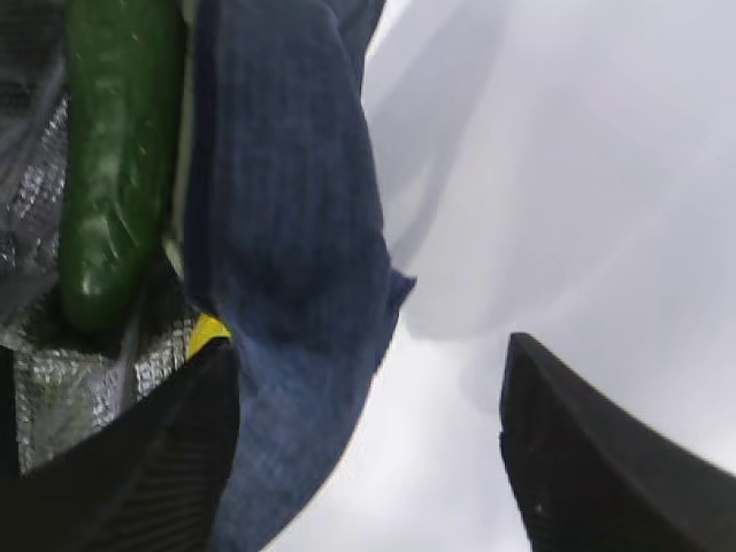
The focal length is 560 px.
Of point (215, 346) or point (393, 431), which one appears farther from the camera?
point (393, 431)

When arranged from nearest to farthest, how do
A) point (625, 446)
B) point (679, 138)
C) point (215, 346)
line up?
point (625, 446) < point (215, 346) < point (679, 138)

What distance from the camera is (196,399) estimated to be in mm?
94

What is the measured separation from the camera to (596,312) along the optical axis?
10.80 inches

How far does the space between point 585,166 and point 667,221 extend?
0.151ft

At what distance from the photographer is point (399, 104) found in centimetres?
33.3

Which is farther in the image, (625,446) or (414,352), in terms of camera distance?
(414,352)

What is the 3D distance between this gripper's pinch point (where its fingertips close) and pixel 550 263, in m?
0.190

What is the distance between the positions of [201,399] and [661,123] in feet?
0.842

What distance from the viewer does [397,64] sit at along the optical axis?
1.104 ft

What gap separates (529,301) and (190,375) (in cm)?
22.2

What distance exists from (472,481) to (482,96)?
0.205 m

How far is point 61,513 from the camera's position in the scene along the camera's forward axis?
6.2 centimetres

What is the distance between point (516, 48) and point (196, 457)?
0.278 m

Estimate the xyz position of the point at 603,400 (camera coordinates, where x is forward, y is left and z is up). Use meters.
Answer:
(0.089, -0.036, -0.023)

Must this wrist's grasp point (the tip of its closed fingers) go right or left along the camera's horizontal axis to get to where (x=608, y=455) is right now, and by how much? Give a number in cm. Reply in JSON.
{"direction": "right", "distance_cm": 3.2}

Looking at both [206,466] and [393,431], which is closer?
[206,466]

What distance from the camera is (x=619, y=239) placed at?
27.3 centimetres

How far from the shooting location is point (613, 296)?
27.2 centimetres

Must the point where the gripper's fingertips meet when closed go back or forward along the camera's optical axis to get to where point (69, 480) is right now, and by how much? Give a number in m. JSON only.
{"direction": "back", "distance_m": 0.052}

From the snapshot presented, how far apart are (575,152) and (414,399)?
0.156 meters

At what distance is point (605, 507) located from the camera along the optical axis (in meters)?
0.071

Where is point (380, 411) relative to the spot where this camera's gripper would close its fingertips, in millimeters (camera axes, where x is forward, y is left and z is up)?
(199, -7, -63)

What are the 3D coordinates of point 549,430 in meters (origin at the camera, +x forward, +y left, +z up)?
(0.091, -0.029, -0.028)

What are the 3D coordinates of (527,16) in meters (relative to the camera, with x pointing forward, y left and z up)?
(0.305, -0.084, 0.128)

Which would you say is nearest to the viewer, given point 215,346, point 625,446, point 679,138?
point 625,446

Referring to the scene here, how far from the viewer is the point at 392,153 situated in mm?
333
